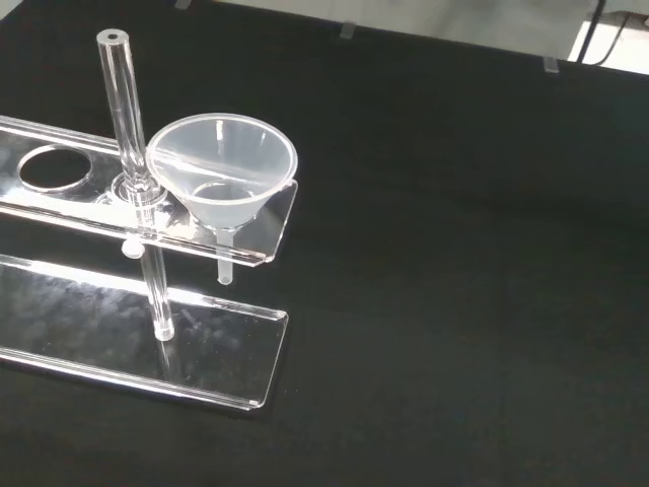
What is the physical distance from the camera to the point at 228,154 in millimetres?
410

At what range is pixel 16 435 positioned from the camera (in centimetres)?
46.4

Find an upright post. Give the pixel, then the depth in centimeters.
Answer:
(128,111), 35.6 centimeters

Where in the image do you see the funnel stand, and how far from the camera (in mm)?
[60,203], 386 mm

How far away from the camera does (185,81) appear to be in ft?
2.56

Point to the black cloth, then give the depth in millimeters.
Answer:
[457, 255], 625 millimeters

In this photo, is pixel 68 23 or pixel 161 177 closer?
pixel 161 177

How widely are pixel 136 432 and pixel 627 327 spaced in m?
0.44

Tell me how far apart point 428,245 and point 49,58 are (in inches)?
20.90

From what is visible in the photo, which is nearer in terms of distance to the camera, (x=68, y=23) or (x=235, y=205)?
(x=235, y=205)

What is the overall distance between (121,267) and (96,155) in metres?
0.18

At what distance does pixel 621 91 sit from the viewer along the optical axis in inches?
33.59

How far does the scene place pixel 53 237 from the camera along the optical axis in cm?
59.2

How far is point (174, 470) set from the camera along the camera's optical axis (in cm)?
45.7

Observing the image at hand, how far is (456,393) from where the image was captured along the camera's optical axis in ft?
1.71

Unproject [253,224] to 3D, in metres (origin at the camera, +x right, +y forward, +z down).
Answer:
(-0.047, 0.390, -0.012)

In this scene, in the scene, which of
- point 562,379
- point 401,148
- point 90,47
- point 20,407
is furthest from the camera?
point 90,47

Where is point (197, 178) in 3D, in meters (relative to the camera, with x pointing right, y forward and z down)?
(-0.084, 0.399, -0.043)

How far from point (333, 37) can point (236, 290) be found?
1.534ft

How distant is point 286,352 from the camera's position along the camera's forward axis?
0.53 metres
